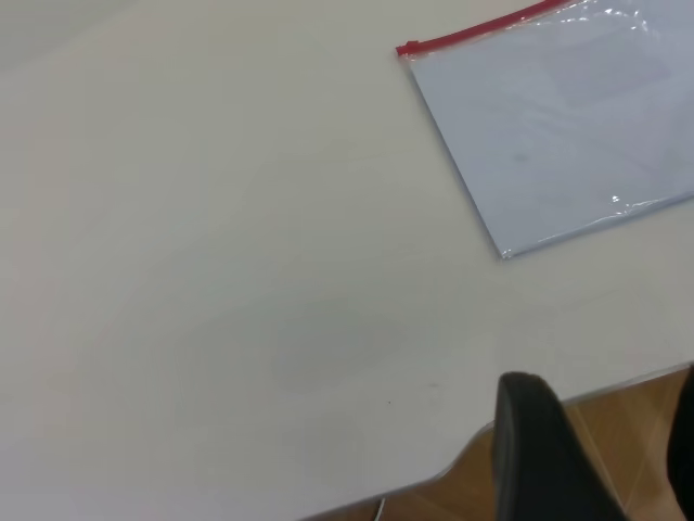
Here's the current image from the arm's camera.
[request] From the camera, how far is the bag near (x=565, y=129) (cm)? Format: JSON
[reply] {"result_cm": 56.4}
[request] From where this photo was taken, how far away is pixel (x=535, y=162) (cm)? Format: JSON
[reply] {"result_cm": 55.3}
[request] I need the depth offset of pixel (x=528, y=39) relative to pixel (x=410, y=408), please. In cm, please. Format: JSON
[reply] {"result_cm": 13.0}
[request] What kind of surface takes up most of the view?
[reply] A smooth, plain white tabletop
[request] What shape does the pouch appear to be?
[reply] Flat and rectangular
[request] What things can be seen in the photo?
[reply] A clear zip pouch, a white tabletop, black gripper fingers and a brown floor
